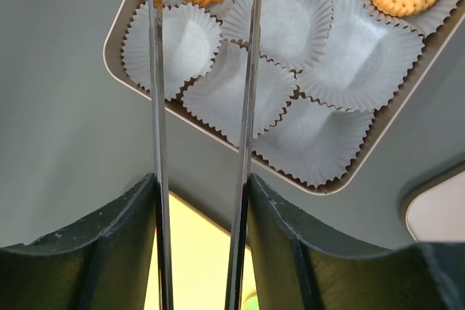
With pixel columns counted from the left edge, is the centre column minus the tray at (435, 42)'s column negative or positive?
negative

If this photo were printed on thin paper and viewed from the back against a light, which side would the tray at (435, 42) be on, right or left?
left

